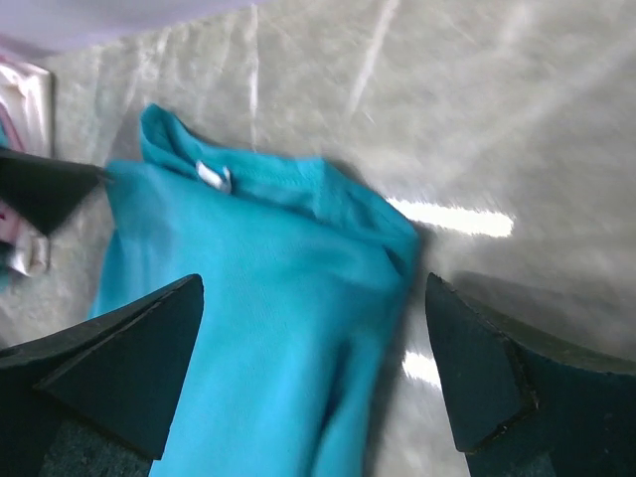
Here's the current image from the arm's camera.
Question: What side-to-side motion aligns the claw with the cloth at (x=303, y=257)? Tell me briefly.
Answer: Estimate: 5 mm left.

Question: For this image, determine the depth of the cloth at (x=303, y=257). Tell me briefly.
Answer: 175 mm.

